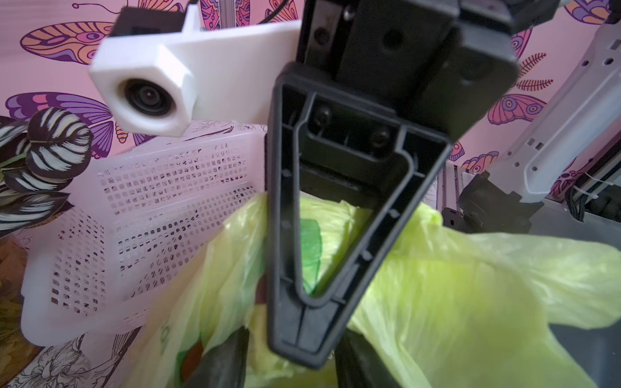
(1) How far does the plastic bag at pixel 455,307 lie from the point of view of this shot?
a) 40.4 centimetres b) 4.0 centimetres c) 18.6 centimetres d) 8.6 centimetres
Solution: d)
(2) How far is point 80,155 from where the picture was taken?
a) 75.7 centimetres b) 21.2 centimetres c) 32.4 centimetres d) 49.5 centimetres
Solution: b)
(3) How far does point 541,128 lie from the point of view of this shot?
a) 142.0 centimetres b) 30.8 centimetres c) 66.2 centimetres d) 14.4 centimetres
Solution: b)
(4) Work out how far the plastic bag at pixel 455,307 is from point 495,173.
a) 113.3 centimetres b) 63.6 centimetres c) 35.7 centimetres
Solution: c)
